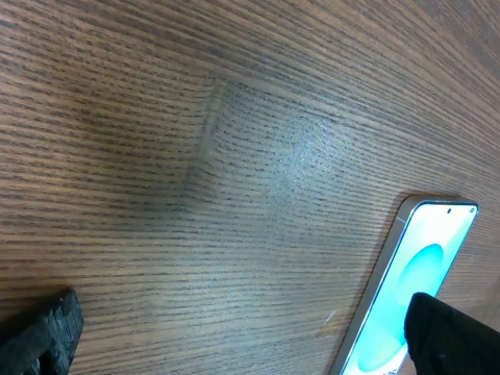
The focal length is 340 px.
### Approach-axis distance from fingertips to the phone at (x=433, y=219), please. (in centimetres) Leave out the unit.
8.3

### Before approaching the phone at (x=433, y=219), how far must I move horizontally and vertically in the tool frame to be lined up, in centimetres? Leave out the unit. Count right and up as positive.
[9.9, -2.1]

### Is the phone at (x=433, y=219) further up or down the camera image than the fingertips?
up

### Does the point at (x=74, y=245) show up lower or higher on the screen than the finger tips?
higher

